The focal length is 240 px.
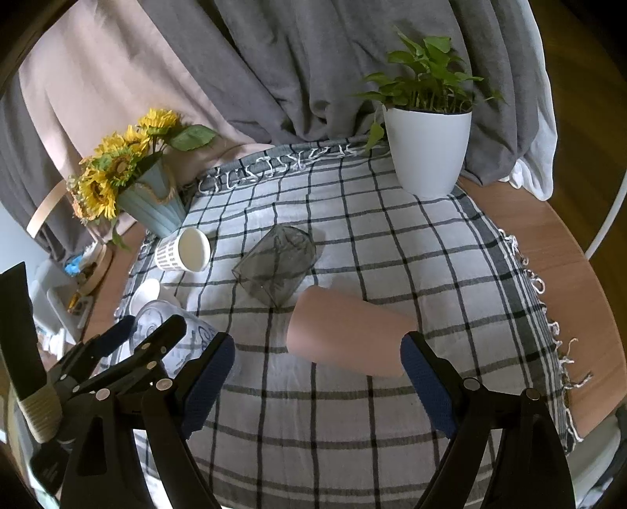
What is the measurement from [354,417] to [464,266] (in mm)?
224

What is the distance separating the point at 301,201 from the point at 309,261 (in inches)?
6.05

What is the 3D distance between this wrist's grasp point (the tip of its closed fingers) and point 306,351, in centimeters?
8.5

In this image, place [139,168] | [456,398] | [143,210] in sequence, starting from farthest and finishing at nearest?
[143,210] → [139,168] → [456,398]

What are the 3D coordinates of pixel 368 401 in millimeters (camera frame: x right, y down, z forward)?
(50, 130, 208)

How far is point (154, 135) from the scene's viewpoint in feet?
1.103

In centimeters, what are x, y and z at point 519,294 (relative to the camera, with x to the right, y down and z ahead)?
(25.5, 3.2, 22.3)

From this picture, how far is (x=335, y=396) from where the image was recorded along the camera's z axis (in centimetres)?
21.9

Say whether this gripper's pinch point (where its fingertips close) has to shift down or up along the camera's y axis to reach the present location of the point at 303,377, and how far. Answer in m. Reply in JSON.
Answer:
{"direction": "down", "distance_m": 0.078}

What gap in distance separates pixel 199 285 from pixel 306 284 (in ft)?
0.594

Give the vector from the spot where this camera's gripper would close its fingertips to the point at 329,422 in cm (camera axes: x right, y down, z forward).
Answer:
(1.1, 11.4, 7.4)

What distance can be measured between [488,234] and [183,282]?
1.602 feet

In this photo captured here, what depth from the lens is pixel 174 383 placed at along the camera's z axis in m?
0.068

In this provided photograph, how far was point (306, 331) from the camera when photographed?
20.0 centimetres

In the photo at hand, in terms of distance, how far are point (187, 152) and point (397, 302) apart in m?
0.537

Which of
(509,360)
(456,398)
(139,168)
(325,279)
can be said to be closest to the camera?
(456,398)

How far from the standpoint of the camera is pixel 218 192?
529 millimetres

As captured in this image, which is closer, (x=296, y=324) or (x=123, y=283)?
(x=296, y=324)

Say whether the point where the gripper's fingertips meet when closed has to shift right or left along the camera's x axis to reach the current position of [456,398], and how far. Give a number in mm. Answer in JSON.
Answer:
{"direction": "right", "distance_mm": 45}

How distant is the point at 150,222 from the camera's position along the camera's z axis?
43.3 cm

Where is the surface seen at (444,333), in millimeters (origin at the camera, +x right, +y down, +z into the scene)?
(139, 70, 229)

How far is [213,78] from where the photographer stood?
340 millimetres

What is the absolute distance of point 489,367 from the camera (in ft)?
0.625

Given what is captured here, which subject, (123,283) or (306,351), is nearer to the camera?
(306,351)

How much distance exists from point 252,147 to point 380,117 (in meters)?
0.306

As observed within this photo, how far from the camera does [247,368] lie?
0.840ft

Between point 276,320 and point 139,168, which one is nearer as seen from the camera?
point 276,320
